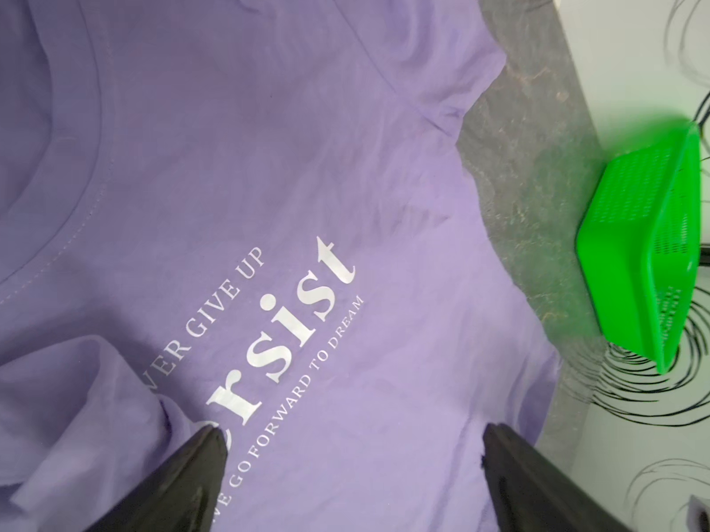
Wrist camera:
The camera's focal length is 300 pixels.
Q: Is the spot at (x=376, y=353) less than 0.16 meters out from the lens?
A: no
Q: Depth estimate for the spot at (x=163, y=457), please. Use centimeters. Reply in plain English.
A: From where the picture was taken, the spot at (x=163, y=457) is about 13.7 centimeters away.
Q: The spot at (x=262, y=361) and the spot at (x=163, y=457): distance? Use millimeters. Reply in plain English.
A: A straight line from the spot at (x=262, y=361) to the spot at (x=163, y=457) would be 71 millimeters long.
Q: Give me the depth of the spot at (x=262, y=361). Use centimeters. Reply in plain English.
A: The distance from the camera to the spot at (x=262, y=361) is 19.8 centimeters.
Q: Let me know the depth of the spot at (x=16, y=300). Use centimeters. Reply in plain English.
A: The z-distance from the camera to the spot at (x=16, y=300) is 12.9 centimeters.
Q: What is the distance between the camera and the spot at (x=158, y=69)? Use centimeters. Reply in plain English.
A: The spot at (x=158, y=69) is at a depth of 14.9 centimeters.
